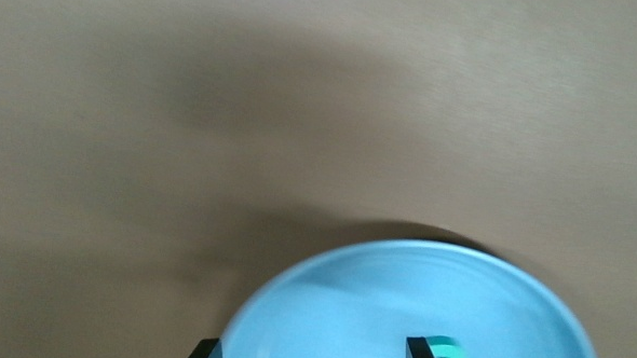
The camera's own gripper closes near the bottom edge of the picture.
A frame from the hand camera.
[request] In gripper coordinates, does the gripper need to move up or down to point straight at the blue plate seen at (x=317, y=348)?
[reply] down
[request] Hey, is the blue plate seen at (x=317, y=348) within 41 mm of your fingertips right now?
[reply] no
